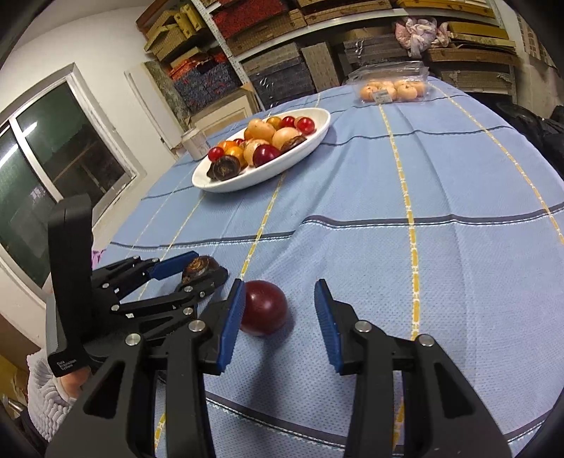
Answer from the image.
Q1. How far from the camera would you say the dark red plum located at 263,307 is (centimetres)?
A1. 12.9 centimetres

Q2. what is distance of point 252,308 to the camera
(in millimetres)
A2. 129 millimetres

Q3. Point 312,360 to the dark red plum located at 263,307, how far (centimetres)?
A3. 4.7 centimetres

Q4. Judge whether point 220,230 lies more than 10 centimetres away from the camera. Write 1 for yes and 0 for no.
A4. 1

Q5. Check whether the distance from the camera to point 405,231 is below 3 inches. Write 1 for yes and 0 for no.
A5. 0

